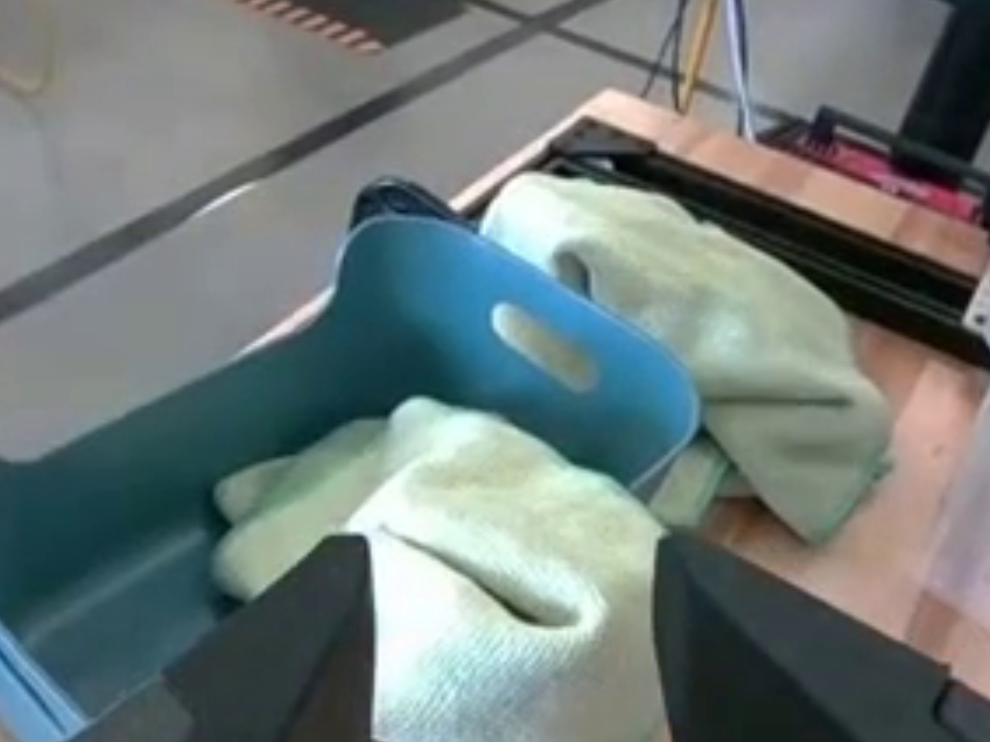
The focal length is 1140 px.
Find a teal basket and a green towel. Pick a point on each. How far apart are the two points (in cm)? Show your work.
Teal basket: at (68, 537), depth ≈ 46.4 cm
Green towel: at (711, 299), depth ≈ 57.3 cm
Difference across the image ≈ 31.1 cm
Depth difference = 57.3 - 46.4 = 10.9 cm
Total distance = √(difference across the image² + depth difference²) = √(31.1² + 10.9²) = 33.0 cm
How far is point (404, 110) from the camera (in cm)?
278.6
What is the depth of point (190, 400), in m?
0.485
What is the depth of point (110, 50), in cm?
284.1
